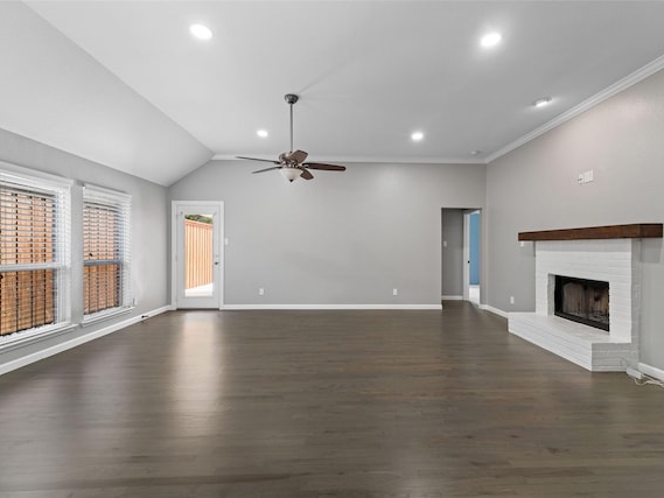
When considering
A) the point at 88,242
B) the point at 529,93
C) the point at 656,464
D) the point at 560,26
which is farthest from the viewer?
the point at 88,242

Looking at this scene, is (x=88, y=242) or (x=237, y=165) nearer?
(x=88, y=242)

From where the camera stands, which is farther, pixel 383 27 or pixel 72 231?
pixel 72 231

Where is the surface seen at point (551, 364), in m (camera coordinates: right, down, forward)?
(2.29, 1.20, 3.28)

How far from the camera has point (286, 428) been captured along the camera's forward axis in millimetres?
2214

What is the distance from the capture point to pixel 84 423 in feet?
7.65

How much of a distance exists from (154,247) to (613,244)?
6728mm

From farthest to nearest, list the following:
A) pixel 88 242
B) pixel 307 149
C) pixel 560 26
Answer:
pixel 307 149
pixel 88 242
pixel 560 26

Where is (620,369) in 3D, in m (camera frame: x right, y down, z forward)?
(2.84, 1.18, 3.06)

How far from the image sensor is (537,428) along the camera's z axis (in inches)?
83.4

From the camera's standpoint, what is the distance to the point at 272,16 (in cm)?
243

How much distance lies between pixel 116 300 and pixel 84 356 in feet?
5.13

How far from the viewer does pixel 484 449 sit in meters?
1.92

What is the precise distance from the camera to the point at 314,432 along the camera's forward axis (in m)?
2.16

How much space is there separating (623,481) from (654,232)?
89.0 inches

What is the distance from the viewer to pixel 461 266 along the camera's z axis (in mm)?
7370

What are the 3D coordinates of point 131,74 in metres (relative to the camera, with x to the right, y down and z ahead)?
(-1.97, -1.73, 3.30)

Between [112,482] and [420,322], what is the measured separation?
14.3 feet

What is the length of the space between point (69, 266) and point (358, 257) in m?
4.37

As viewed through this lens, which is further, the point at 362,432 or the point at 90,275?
the point at 90,275

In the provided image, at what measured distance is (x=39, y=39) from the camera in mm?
2607

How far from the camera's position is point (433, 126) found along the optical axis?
4.63 metres

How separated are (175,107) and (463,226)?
6.03 metres
